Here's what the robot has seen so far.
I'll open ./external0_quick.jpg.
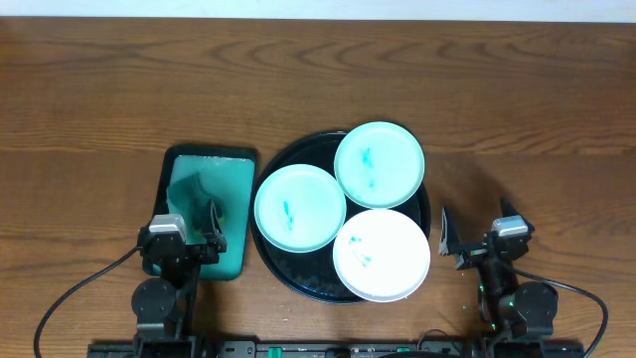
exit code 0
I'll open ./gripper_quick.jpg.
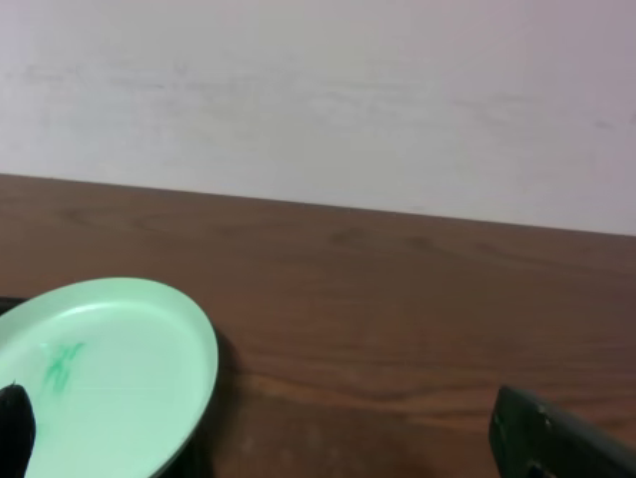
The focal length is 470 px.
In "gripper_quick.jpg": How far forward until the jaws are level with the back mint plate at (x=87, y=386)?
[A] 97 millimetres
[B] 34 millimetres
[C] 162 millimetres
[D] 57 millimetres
C
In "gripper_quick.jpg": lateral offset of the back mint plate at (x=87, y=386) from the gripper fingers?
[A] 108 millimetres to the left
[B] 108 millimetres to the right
A
